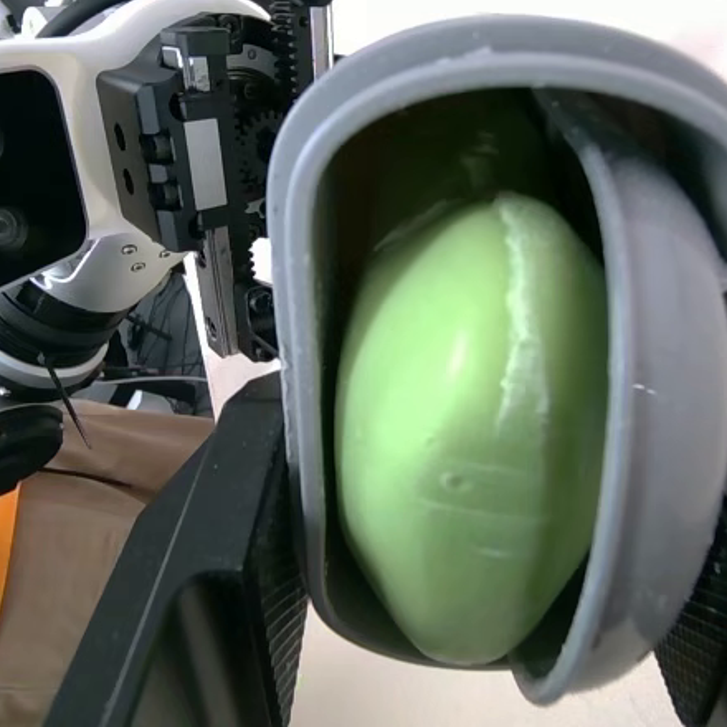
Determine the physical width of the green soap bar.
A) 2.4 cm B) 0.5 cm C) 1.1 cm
A
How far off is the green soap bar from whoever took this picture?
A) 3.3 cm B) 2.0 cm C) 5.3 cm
C
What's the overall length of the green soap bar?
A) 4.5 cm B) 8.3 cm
A
